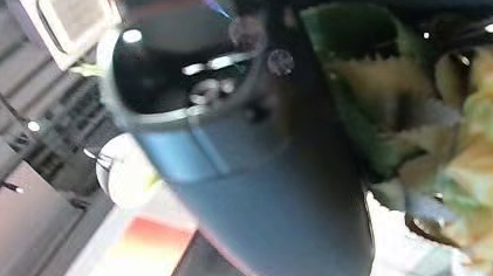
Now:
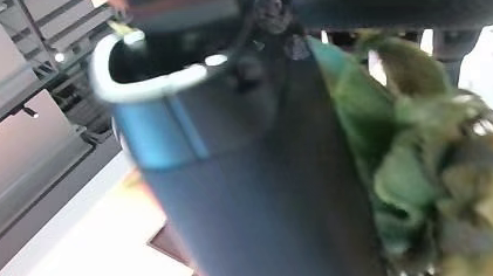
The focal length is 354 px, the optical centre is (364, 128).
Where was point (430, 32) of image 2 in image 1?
out of view
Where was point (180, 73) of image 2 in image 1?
moved
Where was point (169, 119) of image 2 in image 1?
moved
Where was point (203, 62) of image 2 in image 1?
moved
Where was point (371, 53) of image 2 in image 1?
out of view
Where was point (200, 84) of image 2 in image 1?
moved
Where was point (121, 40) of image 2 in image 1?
on the gripper
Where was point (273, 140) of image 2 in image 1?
on the gripper
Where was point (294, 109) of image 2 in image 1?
on the gripper
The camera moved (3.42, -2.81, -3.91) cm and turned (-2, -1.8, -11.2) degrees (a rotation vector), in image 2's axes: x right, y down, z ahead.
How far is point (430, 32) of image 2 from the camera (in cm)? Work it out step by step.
Match in image 1: out of view, so can't triangulate
Depth: about 13.3 cm
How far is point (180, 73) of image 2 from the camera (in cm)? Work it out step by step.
Match in image 1: it moved, so can't triangulate
Depth: about 5.3 cm
